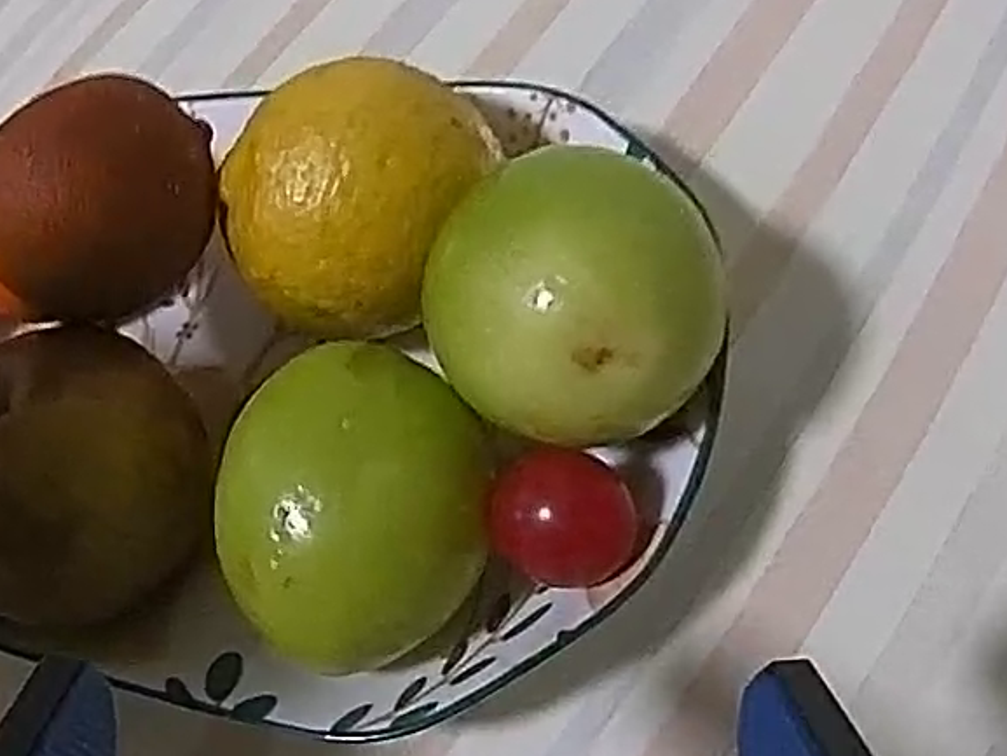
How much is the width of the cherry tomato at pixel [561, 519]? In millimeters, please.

27 millimeters

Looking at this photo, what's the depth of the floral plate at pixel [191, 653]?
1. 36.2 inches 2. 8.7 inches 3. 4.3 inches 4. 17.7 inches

2

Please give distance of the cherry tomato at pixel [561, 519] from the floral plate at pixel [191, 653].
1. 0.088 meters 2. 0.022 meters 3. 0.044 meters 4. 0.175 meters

1

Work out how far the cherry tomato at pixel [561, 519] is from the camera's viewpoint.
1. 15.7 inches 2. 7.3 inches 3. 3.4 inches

2

